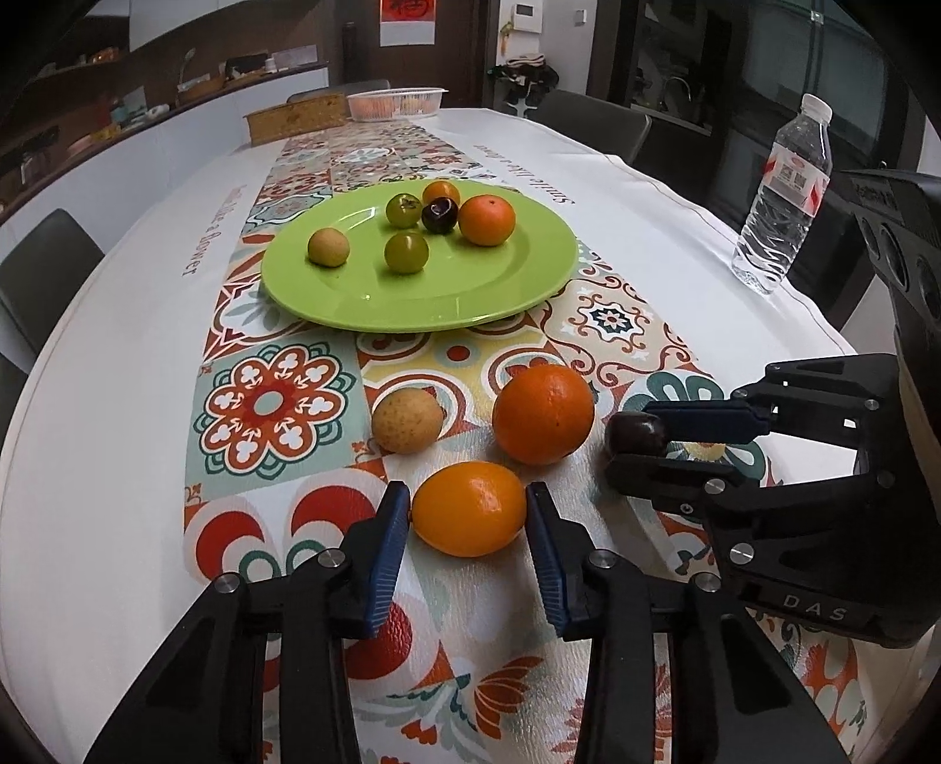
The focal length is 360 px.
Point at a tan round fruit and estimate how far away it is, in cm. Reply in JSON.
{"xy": [407, 422], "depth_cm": 13.2}
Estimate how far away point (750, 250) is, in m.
0.244
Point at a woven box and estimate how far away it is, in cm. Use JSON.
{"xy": [293, 120], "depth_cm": 61.2}
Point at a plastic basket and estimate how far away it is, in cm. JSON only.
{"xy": [396, 103], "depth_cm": 63.4}
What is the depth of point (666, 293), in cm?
23.3
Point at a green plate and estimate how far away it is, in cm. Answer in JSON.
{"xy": [411, 299], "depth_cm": 19.9}
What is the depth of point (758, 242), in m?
0.232
